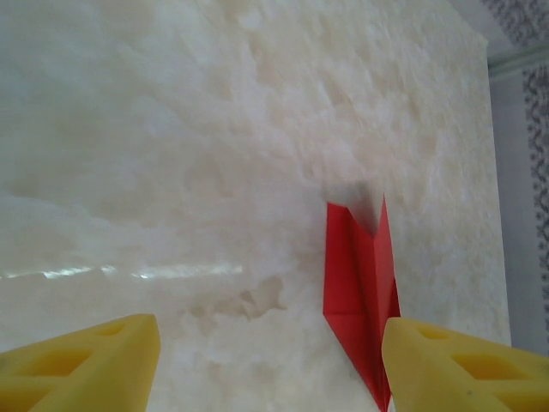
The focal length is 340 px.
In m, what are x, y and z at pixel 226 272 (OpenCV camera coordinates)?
(-0.028, 0.041, 0.219)

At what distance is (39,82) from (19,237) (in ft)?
0.239

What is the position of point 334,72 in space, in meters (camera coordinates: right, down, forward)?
(0.061, -0.128, 0.315)

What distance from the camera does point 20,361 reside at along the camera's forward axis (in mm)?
65

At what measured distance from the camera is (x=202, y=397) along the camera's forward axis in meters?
0.200

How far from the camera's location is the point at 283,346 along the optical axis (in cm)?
24.6

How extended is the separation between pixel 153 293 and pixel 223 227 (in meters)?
0.059

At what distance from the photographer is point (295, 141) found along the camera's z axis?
27.2cm

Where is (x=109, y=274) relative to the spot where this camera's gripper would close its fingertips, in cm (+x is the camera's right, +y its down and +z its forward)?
(-8.3, -0.1, 7.8)

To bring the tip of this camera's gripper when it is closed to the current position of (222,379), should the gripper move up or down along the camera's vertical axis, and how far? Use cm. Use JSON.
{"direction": "down", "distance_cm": 7.3}

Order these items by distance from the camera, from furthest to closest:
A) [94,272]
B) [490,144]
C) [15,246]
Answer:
[490,144]
[94,272]
[15,246]

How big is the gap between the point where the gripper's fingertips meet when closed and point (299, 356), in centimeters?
18.2

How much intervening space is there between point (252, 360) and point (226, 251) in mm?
77

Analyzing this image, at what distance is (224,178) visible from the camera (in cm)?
22.3

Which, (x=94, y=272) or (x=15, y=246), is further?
(x=94, y=272)

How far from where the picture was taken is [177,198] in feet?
0.657

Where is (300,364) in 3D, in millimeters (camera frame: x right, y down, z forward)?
(24, 118, 256)

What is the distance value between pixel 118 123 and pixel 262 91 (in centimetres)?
11.2

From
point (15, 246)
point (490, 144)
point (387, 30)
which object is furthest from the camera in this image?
point (490, 144)

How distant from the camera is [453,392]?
0.198 ft

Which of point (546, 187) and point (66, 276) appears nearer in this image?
point (66, 276)

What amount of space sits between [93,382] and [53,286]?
11.6 cm

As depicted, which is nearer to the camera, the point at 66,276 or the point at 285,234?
the point at 66,276

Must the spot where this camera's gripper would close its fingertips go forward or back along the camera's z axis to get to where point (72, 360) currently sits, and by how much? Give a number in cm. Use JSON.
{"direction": "back", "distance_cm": 2.3}

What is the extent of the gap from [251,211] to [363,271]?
12.7cm

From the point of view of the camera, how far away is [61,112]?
0.535 ft

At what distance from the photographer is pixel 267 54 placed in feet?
0.851
